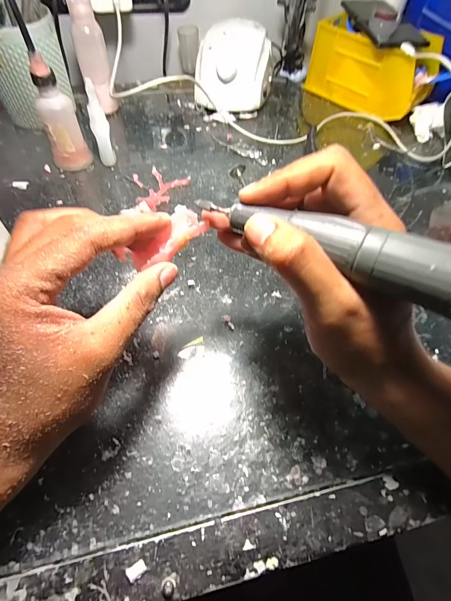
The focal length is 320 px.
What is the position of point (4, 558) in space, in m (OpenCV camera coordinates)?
(-0.130, 0.151, 0.185)

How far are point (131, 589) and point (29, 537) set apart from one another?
0.069 m

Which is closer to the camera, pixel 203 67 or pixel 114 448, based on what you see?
pixel 114 448

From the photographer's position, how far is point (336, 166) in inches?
5.84

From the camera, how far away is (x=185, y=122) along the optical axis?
45.0 cm

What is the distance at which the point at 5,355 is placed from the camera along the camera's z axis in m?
0.138

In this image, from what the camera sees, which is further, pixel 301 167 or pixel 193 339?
pixel 193 339

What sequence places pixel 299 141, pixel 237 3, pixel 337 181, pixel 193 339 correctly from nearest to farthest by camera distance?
1. pixel 337 181
2. pixel 193 339
3. pixel 299 141
4. pixel 237 3

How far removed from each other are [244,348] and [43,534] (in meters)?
0.178

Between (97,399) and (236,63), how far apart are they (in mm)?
455

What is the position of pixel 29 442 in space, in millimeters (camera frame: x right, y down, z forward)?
(-94, 68, 151)

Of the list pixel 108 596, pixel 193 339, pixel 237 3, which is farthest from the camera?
pixel 237 3

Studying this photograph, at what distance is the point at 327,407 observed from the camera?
24.1 cm

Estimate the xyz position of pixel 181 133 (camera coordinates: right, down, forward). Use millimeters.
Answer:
(-60, -230, 435)

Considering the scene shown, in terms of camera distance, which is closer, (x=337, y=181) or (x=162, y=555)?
(x=337, y=181)

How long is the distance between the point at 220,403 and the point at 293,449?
2.42 inches

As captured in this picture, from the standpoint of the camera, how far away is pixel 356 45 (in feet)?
1.436

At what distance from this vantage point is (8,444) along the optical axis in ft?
0.483

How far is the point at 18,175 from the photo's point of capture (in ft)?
1.204

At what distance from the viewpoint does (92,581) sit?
181 millimetres

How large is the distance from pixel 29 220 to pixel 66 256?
0.050 meters

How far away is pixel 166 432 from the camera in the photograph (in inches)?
8.85

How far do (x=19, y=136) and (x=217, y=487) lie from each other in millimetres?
481
